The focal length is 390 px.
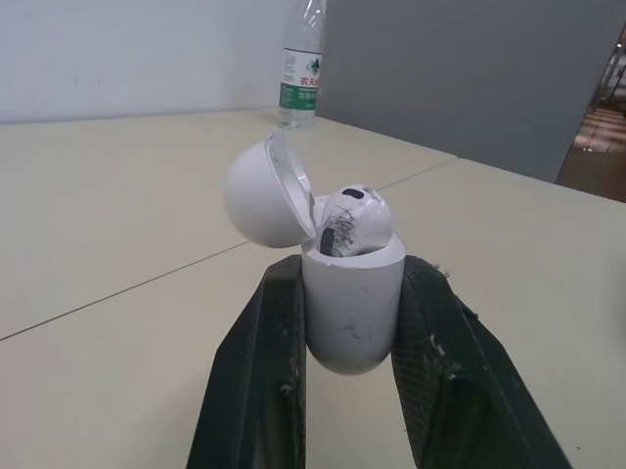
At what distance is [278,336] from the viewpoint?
0.062 m

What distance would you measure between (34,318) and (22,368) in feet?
0.117

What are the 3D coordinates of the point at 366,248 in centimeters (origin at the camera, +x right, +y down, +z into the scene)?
(1.0, 0.3, 7.1)

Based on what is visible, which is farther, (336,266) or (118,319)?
(118,319)

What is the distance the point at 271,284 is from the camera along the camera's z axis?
73mm

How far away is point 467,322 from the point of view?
6.5 centimetres

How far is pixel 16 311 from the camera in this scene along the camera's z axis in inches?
8.03

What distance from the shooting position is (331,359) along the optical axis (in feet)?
0.254

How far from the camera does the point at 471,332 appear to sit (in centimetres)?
6.4

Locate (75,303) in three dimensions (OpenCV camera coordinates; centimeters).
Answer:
(-13.4, 3.9, 21.5)

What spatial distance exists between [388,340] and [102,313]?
0.619 feet

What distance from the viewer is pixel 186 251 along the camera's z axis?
0.274 meters

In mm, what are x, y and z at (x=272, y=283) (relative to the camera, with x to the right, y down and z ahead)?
(-8, 9, 73)

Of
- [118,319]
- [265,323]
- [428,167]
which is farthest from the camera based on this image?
[428,167]

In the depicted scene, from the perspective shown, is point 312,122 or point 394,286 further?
point 312,122

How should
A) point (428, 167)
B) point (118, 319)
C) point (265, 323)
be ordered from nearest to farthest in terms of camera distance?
point (265, 323), point (118, 319), point (428, 167)

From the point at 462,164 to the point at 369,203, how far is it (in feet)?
1.854

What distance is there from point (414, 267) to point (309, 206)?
2.5 centimetres

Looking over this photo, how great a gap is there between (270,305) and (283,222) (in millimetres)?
15

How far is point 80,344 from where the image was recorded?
190 millimetres

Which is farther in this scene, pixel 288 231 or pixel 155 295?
pixel 155 295

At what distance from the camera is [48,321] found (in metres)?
0.201
